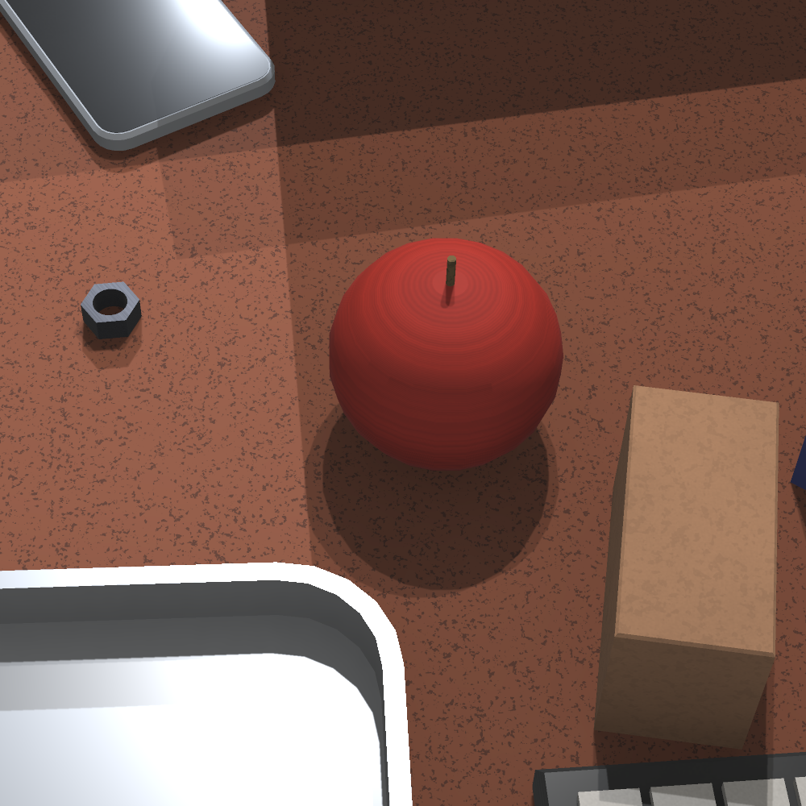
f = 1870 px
### how about the nut @ <109, 299>, is it farther than 40 inches from the camera
Answer yes or no.
No

### dist the box @ <690, 569> to the nut @ <109, 299>, in inches?
Approximately 8.5 inches.

### What distance is the box @ <690, 569> from the camera at, in inches?
The camera is 19.0 inches from the box @ <690, 569>.

### From this vantage point, how far off is the surface at <220, 790>, in inches?
The camera is 19.5 inches from the surface at <220, 790>.

### From the camera, how far is the surface at <347, 525>, in inches?
The surface at <347, 525> sits about 21.7 inches away.

### Please report the distance between the lens and the surface at <511, 251>. Use inches.
Depth: 24.4 inches.

